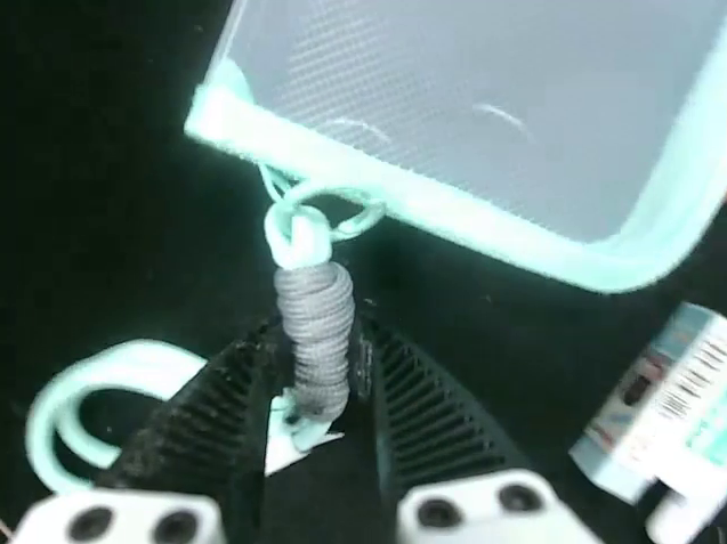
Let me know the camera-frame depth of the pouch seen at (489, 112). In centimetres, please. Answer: I'd estimate 14.1 cm.
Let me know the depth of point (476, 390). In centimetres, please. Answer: I'd estimate 15.8 cm.
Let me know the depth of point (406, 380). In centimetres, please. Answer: I'd estimate 10.7 cm.
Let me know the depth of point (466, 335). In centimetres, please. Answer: I'd estimate 15.4 cm.
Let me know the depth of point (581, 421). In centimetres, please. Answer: I'd estimate 16.1 cm.
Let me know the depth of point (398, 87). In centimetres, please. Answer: I'd estimate 14.0 cm.
